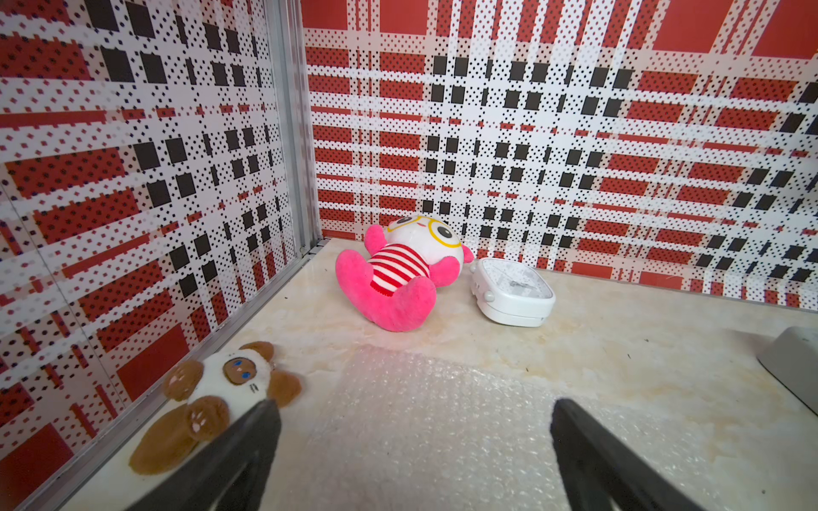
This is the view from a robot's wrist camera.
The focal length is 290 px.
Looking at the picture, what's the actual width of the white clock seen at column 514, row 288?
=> Around 10.2 cm, I'd say.
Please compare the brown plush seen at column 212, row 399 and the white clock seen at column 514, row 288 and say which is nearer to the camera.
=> Looks like the brown plush.
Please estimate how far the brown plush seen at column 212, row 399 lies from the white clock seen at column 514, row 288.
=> I'd say 30.9 cm.
